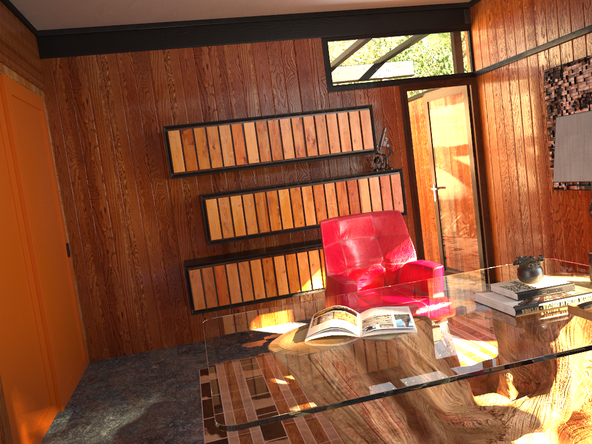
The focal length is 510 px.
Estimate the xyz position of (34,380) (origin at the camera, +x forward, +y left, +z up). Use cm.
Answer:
(288, 147, -89)

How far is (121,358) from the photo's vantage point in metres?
4.07

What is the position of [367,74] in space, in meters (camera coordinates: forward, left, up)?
(4.44, -0.62, 1.27)

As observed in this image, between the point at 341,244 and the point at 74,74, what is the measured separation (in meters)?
2.44

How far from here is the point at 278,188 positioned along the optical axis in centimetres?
402

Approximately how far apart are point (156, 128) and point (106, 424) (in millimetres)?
2220

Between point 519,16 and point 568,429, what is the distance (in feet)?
10.2

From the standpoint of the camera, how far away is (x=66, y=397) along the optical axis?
10.8ft

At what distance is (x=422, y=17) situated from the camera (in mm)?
4481

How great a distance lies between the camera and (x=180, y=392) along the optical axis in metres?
3.24

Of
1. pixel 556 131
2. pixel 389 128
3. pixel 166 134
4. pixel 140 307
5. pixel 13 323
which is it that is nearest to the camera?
pixel 556 131

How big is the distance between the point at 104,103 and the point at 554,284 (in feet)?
11.1

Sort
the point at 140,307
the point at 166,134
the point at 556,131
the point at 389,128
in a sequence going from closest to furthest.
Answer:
the point at 556,131
the point at 166,134
the point at 140,307
the point at 389,128

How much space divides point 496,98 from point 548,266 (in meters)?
2.22

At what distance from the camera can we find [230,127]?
391 cm

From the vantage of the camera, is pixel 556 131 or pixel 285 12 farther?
pixel 285 12

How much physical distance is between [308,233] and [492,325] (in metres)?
2.62

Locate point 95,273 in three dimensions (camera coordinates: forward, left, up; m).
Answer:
(4.05, 1.59, -0.40)

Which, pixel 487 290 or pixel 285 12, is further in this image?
pixel 285 12

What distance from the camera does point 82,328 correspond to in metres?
4.01

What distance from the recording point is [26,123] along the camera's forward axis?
11.1 ft

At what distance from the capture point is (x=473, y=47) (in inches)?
181

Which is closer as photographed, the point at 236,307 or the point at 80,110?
the point at 80,110
